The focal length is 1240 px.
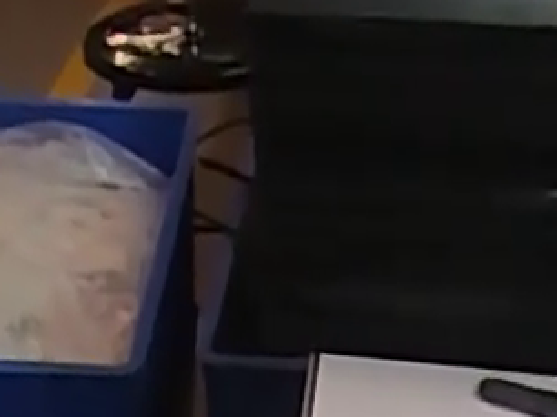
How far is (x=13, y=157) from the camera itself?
1.360m

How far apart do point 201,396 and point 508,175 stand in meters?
0.628

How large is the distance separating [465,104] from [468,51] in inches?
0.79

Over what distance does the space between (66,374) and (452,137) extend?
60.5 centimetres

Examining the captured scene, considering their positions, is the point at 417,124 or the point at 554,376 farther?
the point at 554,376

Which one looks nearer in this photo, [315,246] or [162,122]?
[315,246]

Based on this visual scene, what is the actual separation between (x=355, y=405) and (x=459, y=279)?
77 millimetres

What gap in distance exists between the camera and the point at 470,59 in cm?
46.1

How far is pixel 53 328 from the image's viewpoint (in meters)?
1.147

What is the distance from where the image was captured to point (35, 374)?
1.002 m

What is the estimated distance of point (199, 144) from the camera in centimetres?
134.9

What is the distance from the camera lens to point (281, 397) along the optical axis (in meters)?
1.025

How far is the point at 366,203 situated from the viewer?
0.489 metres

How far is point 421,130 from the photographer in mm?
469

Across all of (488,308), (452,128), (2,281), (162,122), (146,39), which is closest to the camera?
(452,128)

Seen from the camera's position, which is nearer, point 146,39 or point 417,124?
point 417,124

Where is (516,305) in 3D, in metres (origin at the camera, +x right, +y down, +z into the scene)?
(0.098, 0.040, 0.524)

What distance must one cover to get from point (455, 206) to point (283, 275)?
77 millimetres

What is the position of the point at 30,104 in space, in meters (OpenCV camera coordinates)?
(-0.299, -0.125, 1.482)

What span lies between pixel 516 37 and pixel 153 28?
4.287 feet

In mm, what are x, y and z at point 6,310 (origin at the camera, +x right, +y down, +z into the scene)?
(-258, 97, 1160)

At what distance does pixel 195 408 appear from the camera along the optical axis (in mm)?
1074

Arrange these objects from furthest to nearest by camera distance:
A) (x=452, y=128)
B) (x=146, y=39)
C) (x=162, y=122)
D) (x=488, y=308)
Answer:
1. (x=146, y=39)
2. (x=162, y=122)
3. (x=488, y=308)
4. (x=452, y=128)
